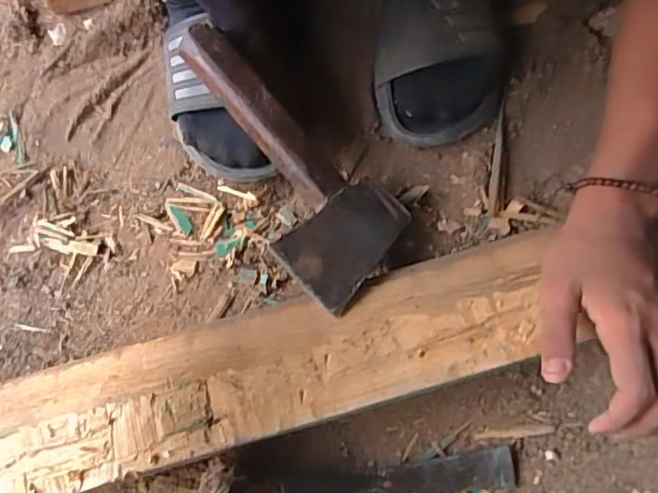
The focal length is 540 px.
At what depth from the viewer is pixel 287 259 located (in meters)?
0.382

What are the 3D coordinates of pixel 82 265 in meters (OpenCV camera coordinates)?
(-0.208, 0.016, 0.438)

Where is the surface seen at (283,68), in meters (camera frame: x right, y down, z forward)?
(-0.047, -0.177, 0.541)

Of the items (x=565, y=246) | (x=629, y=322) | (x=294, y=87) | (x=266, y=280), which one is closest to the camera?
(x=629, y=322)

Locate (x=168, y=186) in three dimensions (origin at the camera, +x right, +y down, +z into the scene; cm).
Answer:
(-14.5, -5.4, 47.6)

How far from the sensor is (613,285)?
0.330 metres

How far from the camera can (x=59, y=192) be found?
46.6 centimetres

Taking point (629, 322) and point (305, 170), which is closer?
point (629, 322)

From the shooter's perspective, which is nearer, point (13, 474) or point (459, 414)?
point (13, 474)

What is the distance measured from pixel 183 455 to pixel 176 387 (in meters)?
0.044

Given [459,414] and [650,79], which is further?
[459,414]

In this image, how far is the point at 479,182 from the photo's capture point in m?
0.473

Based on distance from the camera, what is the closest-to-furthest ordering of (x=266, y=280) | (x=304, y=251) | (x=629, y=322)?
(x=629, y=322), (x=304, y=251), (x=266, y=280)

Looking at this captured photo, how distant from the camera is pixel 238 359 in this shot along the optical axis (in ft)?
1.189

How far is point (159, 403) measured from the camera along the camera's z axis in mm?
344

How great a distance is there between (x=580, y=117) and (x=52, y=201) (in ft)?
1.567

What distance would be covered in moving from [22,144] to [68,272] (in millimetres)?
142

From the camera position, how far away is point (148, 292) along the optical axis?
0.430 m

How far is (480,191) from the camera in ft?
1.537

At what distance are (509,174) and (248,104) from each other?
9.11 inches

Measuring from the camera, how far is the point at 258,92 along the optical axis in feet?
1.384

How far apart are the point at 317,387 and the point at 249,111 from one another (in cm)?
21.6

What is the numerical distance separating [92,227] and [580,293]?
1.240 ft
